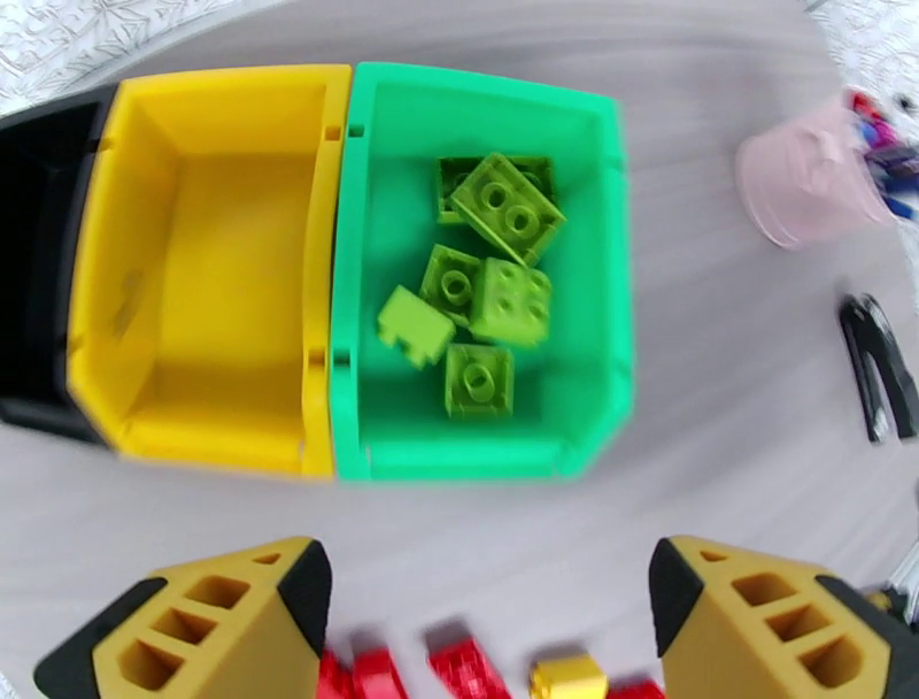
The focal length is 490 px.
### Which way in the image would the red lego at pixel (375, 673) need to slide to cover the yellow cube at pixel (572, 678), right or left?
right

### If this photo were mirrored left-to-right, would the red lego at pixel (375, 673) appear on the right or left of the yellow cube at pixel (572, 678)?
right

